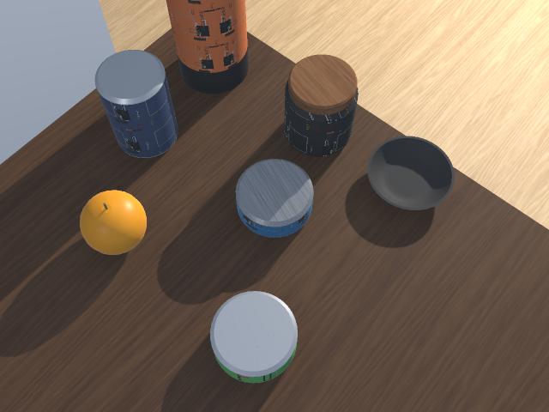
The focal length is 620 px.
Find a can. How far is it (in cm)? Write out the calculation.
Pixel: (274, 197)
Edge pixels: (274, 159), (274, 237)
Size in the image = 237 − 159 = 78 px
Actual size ≈ 8.8 cm
Depth = focal length × actual size / size in the image = 620 × 8.8 / 78 = 69.9 cm
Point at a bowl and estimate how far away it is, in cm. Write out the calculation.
Pixel: (411, 172)
Edge pixels: (368, 172), (454, 172)
Size in the image = 454 − 368 = 86 px
Actual size ≈ 9.7 cm
Depth = focal length × actual size / size in the image = 620 × 9.7 / 86 = 69.9 cm
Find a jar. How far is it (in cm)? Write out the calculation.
Pixel: (320, 105)
Edge pixels: (319, 156), (322, 54)
Size in the image = √((322 − 319)² + (156 − 54)²) = 102 px
Actual size ≈ 11.6 cm
Depth = focal length × actual size / size in the image = 620 × 11.6 / 102 = 70.5 cm
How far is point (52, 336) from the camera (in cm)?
63.5
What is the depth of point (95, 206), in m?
0.635
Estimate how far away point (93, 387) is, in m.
0.610
